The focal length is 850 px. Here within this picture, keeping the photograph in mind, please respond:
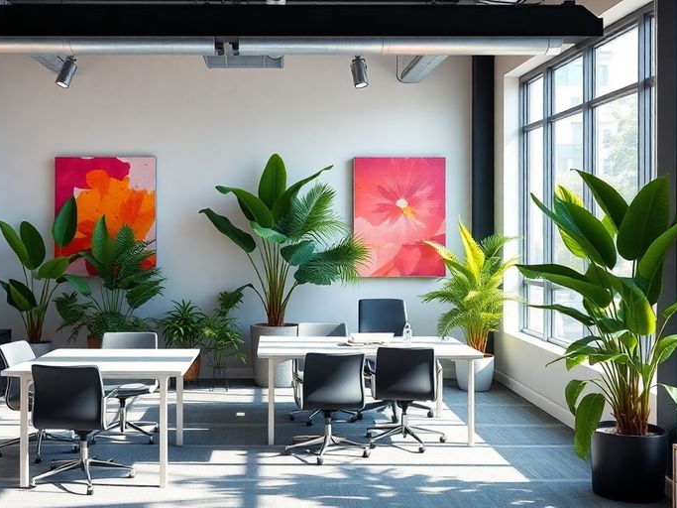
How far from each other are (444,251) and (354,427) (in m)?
2.50

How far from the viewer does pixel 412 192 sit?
9696 mm

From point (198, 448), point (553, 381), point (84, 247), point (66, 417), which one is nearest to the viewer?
point (66, 417)

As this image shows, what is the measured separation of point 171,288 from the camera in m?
9.51

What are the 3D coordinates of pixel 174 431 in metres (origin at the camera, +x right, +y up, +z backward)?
(-1.34, -1.45, -6.87)

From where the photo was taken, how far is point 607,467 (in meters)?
5.25

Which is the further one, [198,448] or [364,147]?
[364,147]

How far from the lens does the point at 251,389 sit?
8902mm

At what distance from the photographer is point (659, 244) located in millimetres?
4842

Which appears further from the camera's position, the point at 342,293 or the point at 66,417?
the point at 342,293

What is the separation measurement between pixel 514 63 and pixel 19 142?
5458 mm

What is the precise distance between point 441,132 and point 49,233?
4607mm

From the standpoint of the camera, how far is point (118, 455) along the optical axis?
6.07 meters

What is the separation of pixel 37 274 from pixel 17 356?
9.35 feet

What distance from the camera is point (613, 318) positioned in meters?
5.14

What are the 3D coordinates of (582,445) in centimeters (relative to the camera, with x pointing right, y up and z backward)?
(141, -112, -506)

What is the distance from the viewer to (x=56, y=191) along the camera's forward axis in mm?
9333

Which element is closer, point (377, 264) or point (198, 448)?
point (198, 448)

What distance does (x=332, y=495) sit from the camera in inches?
205

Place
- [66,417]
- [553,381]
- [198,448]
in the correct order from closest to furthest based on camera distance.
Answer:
[66,417]
[198,448]
[553,381]

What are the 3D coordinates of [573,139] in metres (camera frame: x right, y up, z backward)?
(2.14, 1.05, -7.94)

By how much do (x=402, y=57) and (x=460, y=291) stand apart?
8.80ft

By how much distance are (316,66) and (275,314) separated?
9.37ft
